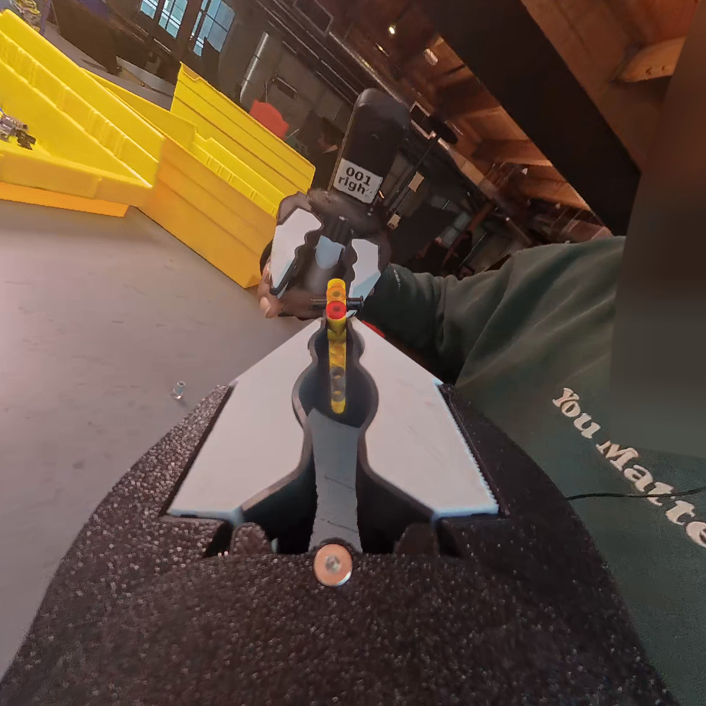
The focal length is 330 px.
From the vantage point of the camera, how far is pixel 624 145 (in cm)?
352.9

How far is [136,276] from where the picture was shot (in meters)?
0.310

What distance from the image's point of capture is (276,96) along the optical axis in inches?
181.94

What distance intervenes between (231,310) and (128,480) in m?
0.322

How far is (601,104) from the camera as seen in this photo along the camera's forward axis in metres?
3.366

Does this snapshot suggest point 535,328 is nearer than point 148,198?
Yes

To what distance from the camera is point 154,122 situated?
0.485 meters

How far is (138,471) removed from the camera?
0.226 feet

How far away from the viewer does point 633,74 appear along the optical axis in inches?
121.83

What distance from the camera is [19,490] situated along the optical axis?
0.139 m

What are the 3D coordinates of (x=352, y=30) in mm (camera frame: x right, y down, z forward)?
(-7, -4459, 4601)

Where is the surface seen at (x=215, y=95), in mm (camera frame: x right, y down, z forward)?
(-251, -471, 599)

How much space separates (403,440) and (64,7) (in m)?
1.083

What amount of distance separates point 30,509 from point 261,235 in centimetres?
33.3

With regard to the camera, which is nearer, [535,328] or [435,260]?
[535,328]

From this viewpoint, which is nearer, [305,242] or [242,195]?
[305,242]

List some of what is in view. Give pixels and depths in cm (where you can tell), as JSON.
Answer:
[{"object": "red connector", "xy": [335, 307], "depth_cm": 13.1}, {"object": "small clear stud", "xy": [179, 388]}]

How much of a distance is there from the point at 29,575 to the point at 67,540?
0.051 ft
